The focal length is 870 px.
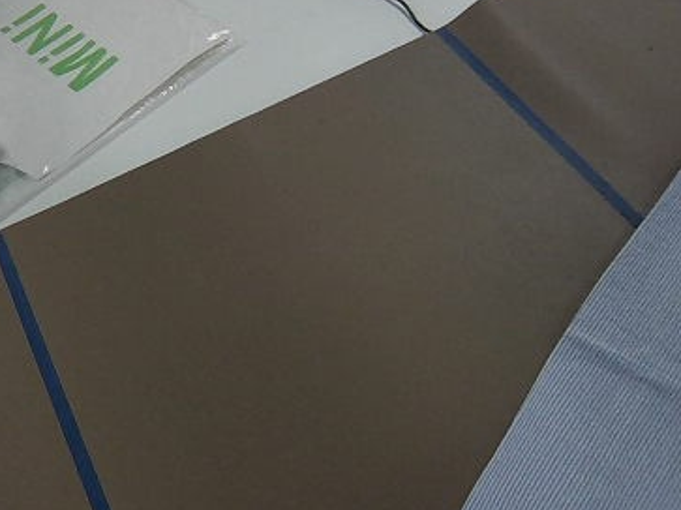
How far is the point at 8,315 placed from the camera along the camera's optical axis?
0.602 m

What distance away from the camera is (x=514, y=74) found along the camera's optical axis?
2.312 ft

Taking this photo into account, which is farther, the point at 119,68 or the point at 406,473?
the point at 119,68

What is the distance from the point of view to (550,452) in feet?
1.720

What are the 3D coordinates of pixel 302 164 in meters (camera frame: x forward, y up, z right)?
(0.666, 0.070, -0.029)

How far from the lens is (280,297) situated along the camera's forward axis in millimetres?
599

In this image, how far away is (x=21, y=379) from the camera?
57.3 cm

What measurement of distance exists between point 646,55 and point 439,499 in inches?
15.70

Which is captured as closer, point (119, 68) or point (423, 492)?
point (423, 492)

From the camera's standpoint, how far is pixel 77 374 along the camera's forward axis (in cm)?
57.3

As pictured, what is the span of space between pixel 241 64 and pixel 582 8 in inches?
13.15

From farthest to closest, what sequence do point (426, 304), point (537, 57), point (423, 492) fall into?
point (537, 57)
point (426, 304)
point (423, 492)

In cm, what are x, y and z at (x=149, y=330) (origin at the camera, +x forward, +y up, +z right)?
(58.9, -5.2, -13.1)

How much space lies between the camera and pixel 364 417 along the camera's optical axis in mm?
544

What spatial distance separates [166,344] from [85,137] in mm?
336

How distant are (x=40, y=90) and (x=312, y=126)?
0.354 meters

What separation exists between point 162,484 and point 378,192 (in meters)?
0.260

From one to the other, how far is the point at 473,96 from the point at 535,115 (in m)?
0.050

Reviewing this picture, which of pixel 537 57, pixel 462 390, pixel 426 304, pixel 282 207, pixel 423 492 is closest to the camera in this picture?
pixel 423 492

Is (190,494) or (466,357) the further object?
(466,357)

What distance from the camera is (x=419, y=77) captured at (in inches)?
27.95

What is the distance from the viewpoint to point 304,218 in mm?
636

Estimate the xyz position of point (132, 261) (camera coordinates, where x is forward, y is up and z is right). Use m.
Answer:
(0.624, -0.005, -0.151)
